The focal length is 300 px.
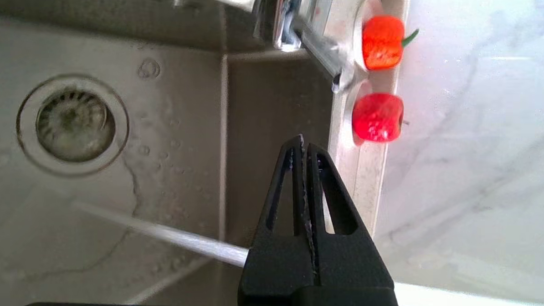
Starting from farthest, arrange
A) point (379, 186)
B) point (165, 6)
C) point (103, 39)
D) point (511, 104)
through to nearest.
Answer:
point (379, 186) > point (511, 104) > point (103, 39) > point (165, 6)

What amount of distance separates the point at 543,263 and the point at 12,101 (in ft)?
2.331

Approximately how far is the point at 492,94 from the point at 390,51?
0.173 m

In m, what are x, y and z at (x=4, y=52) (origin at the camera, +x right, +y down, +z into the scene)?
(-0.238, -0.089, 0.264)

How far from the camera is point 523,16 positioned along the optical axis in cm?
42.6

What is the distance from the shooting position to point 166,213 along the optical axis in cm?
44.1

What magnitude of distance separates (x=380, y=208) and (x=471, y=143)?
189mm

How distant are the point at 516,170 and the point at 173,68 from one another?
0.537 m

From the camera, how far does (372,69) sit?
0.481 meters

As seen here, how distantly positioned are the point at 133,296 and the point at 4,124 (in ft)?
0.897

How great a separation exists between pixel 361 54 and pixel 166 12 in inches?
12.05

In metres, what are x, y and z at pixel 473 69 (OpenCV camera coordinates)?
(0.317, -0.131, 0.463)

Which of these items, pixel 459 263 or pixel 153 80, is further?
pixel 459 263

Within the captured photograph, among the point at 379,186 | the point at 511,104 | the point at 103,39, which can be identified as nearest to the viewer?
the point at 103,39

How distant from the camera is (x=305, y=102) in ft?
1.547

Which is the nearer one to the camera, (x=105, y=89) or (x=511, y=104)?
(x=105, y=89)

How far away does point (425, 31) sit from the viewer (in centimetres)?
49.4

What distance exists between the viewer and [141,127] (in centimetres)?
39.0

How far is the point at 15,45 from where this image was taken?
0.886 feet

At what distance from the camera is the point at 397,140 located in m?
0.533

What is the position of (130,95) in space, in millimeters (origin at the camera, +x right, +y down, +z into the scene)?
(-179, -72, 374)

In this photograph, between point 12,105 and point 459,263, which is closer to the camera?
point 12,105

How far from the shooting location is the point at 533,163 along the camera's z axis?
0.433 m
